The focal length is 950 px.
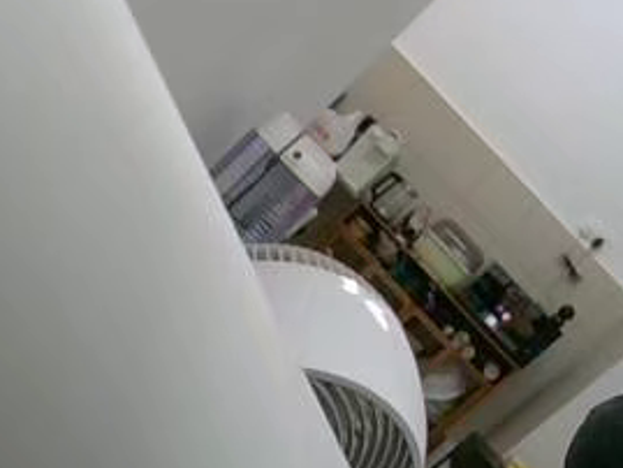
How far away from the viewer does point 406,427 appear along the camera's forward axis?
0.74 meters

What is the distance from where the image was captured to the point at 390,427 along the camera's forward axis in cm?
74.9

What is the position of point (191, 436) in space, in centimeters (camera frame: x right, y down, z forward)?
(-0.8, 1.3, 5.8)

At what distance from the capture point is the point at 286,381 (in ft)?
0.21

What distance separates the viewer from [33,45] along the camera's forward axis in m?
0.06

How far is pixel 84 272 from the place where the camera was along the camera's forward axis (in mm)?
57

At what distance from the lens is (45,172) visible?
0.06 metres

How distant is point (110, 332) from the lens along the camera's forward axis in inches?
2.24

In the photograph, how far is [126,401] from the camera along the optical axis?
5.7 centimetres

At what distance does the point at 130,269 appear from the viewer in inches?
2.32
